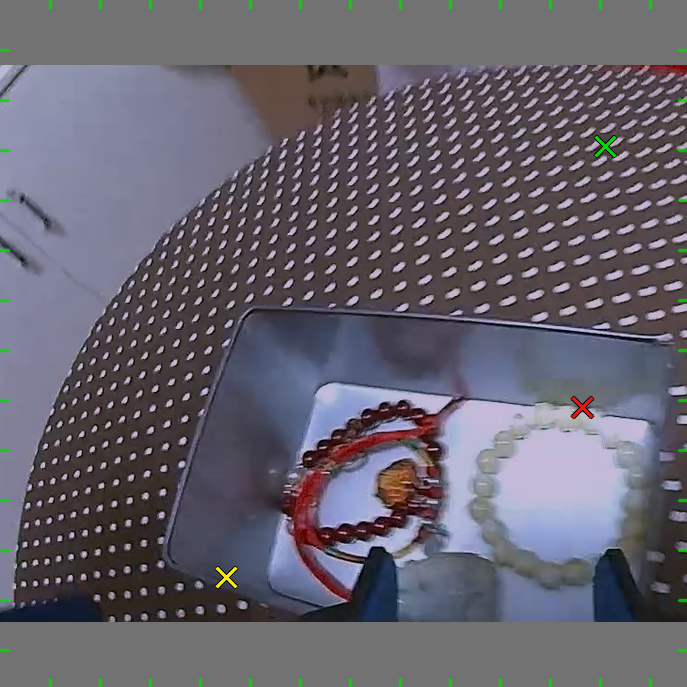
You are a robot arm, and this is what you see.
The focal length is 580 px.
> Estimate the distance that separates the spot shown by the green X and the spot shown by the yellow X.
26.3 centimeters.
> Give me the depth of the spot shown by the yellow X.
19.6 centimeters.
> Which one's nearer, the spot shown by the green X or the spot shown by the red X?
The spot shown by the red X.
